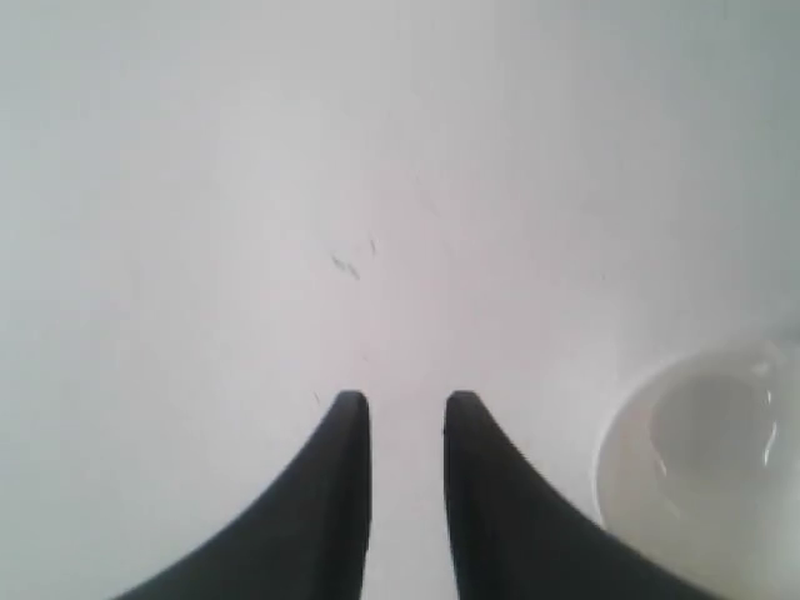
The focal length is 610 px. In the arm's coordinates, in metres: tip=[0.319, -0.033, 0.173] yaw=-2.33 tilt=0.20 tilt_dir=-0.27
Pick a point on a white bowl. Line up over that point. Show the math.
White bowl: at (705, 463)
Where the gripper would land: (436, 274)
Offset right in the picture ≈ 0.124 m
Offset up in the picture ≈ -0.084 m
Picture right, in the arm's axes = (cos(yaw), sin(yaw)) = (cos(-2.33), sin(-2.33)) = (-0.688, -0.725)
Picture up, in the arm's axes = (-sin(yaw), cos(yaw)) = (0.725, -0.688)
Move = offset right × picture right + offset up × picture up = 0.124 × (-0.688, -0.725) + (-0.084) × (0.725, -0.688) = (-0.146, -0.032) m
New position = tip + move = (0.319, -0.033) + (-0.146, -0.032) = (0.173, -0.065) m
Length of the move = √((-0.146)² + (-0.032)²) = 0.149 m
Lined up before moving (within 0.02 m)? 0.149 ≥ 0.02, so no
